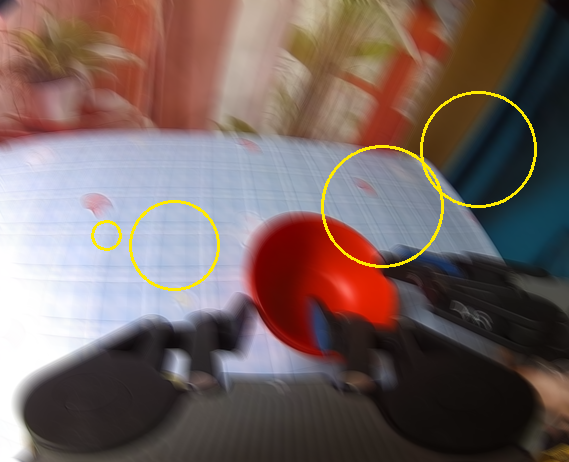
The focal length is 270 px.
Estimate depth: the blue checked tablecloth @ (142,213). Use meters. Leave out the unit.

0.255

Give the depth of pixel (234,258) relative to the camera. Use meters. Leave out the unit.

0.253

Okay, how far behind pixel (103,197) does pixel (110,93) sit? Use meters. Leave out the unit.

0.107

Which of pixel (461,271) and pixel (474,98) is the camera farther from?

pixel (474,98)

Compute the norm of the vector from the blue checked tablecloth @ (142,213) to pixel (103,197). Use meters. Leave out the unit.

0.058

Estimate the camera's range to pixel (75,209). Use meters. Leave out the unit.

0.231

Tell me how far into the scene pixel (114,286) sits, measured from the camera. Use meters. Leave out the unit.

0.200

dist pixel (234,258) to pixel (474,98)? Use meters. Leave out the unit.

0.702

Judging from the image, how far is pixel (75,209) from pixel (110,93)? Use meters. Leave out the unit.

0.278

